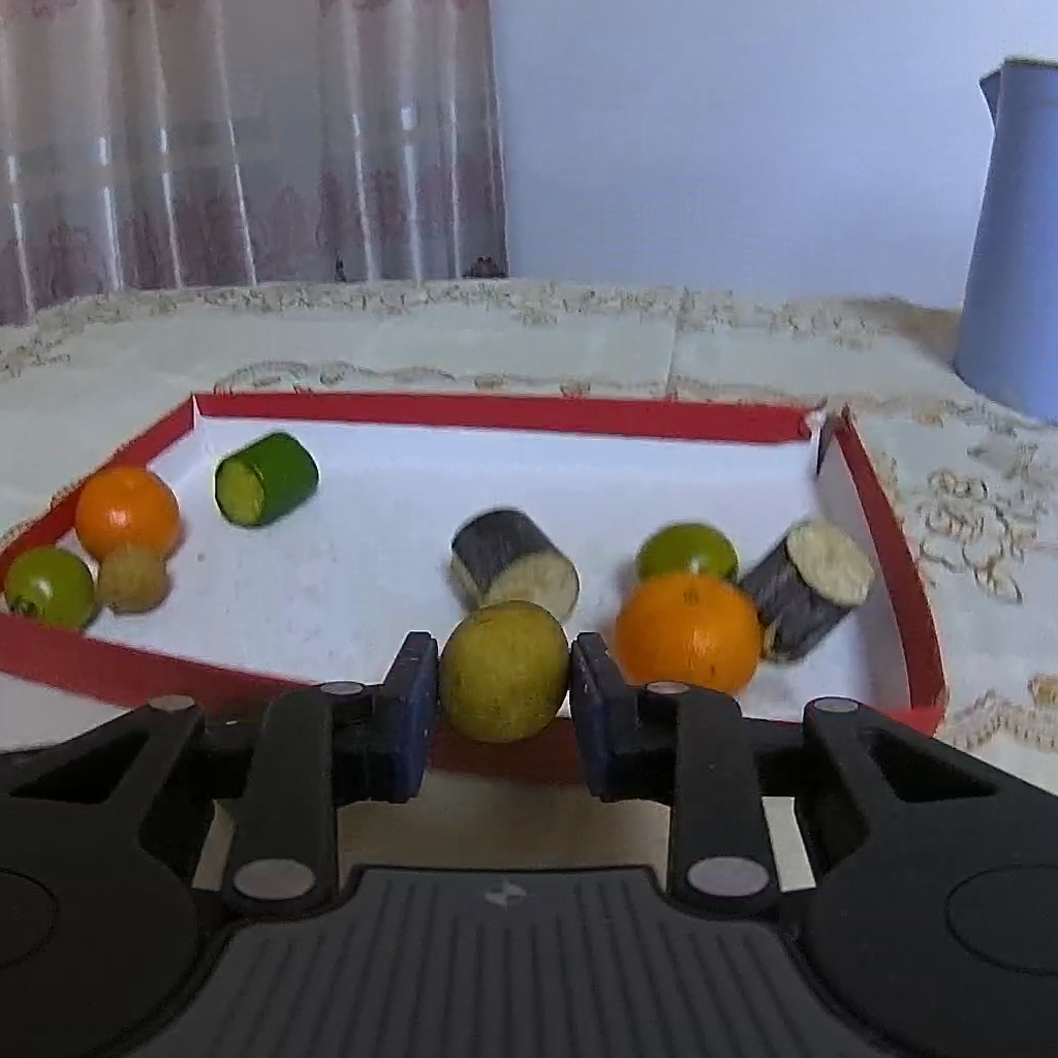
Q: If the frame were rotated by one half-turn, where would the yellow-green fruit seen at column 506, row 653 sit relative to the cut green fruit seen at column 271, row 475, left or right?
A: left
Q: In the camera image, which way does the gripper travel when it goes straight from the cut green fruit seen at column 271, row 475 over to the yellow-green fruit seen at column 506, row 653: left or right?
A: right
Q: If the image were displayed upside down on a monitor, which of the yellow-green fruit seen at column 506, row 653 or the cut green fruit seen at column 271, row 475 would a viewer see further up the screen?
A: the yellow-green fruit
